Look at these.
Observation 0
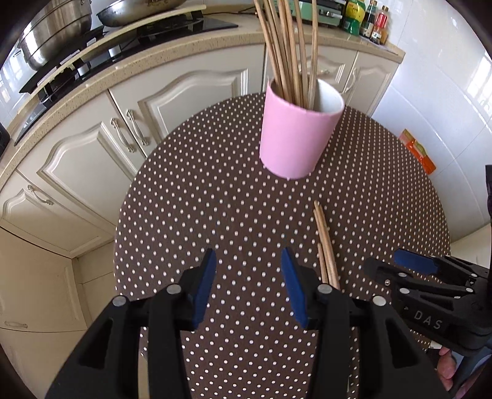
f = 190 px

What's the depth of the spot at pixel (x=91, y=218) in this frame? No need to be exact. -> About 61 centimetres from the camera.
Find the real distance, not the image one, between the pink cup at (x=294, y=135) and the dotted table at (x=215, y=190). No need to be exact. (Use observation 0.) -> approx 11 centimetres
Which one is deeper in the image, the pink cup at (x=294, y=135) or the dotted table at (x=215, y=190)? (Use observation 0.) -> The dotted table is farther.
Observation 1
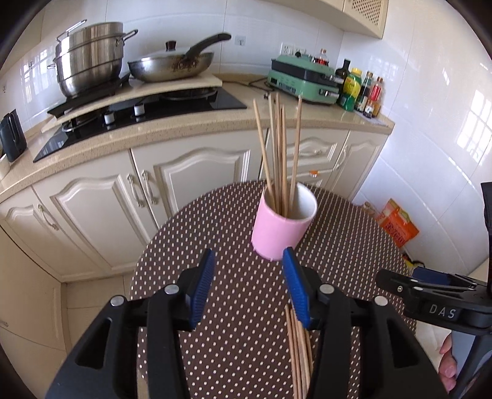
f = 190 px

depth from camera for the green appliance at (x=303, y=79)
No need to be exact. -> Looks like 61 centimetres.
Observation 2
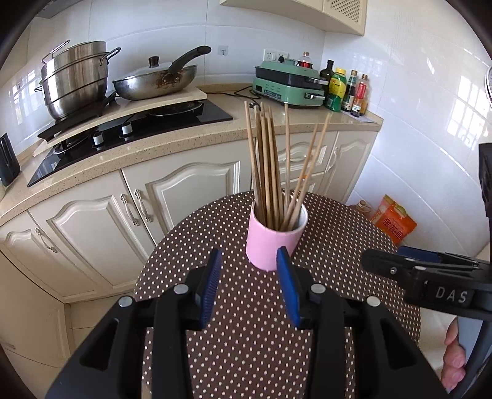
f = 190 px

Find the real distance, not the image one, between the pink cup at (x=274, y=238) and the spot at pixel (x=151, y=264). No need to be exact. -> That's roughly 22 centimetres.
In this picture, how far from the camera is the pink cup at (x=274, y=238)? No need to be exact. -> About 24 centimetres.
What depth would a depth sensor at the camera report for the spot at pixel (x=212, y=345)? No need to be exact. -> Estimated at 21 centimetres.
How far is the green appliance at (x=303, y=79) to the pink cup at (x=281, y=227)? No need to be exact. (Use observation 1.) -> ~67 centimetres
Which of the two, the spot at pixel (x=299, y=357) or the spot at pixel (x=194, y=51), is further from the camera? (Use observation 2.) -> The spot at pixel (x=194, y=51), I'd say.
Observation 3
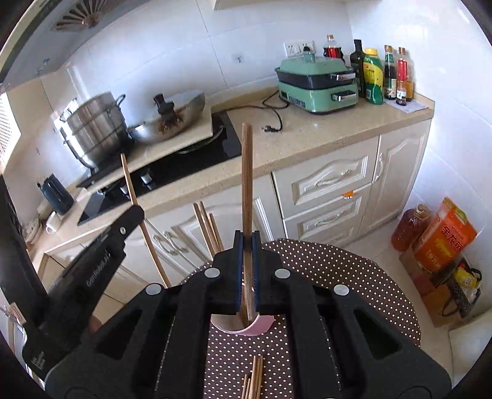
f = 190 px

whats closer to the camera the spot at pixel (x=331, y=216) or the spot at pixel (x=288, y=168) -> It's the spot at pixel (x=288, y=168).
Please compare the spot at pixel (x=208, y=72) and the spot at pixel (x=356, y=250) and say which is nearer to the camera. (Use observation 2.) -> The spot at pixel (x=356, y=250), by the look of it.
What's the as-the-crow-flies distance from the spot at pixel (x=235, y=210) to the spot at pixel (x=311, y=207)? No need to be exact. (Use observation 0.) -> roughly 9 centimetres
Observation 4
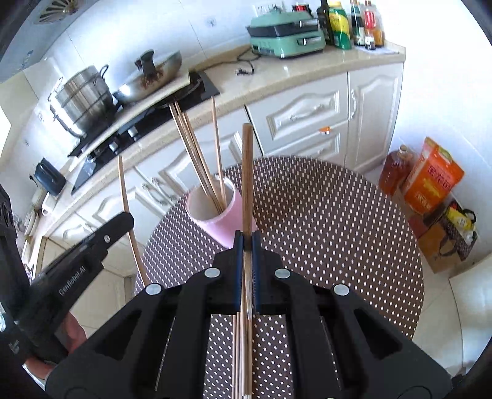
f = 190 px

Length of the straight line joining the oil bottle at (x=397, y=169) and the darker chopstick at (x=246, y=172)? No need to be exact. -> Approximately 104 centimetres.
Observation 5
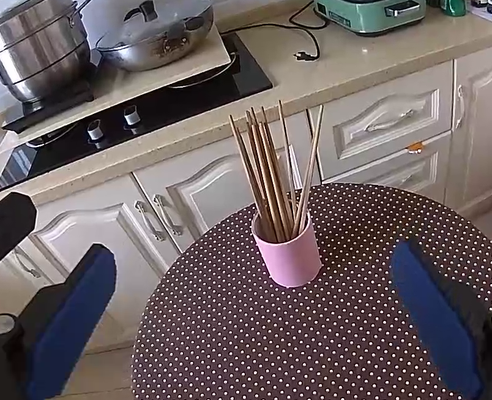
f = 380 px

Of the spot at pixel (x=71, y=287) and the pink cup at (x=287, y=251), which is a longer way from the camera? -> I think the pink cup at (x=287, y=251).
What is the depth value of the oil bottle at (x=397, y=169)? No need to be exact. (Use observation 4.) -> Its depth is about 78 centimetres.
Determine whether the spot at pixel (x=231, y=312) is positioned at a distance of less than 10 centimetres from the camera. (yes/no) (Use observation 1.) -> No
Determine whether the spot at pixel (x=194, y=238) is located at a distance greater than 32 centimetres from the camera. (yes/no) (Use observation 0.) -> No
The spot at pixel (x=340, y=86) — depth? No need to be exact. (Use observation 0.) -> It's 59 centimetres away.
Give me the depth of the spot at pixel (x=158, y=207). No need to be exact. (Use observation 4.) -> The depth is 70 centimetres.
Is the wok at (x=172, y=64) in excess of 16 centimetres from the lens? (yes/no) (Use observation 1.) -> Yes
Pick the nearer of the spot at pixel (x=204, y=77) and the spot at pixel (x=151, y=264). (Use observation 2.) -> The spot at pixel (x=151, y=264) is closer to the camera.
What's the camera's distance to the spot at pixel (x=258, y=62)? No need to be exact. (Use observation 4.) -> It's about 65 centimetres away.
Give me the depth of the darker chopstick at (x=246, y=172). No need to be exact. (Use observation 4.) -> About 13 centimetres from the camera.
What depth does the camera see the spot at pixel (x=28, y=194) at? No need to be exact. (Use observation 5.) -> I'd say 78 centimetres.
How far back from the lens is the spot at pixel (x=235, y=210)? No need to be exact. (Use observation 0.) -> Approximately 22 centimetres.
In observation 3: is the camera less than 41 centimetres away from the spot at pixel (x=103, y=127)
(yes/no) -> No
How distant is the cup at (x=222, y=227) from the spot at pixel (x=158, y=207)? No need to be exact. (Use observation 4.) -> Best guess: 54 centimetres.
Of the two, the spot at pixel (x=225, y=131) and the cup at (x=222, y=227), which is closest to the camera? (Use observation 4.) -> The cup at (x=222, y=227), I think.
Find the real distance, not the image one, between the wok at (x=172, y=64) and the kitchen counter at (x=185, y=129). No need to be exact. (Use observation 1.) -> Somewhere around 23 centimetres.
